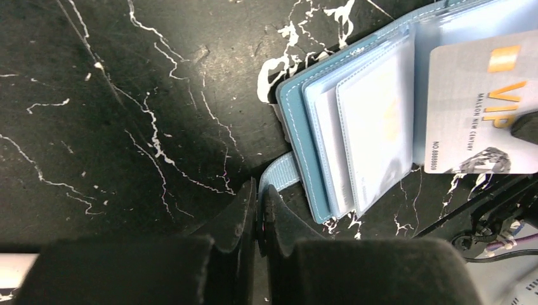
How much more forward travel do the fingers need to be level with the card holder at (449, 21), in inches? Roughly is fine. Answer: 2 inches.
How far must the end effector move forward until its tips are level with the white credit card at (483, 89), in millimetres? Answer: 24 millimetres.
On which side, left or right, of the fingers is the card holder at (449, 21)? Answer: Right.
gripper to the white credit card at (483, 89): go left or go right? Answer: Right.
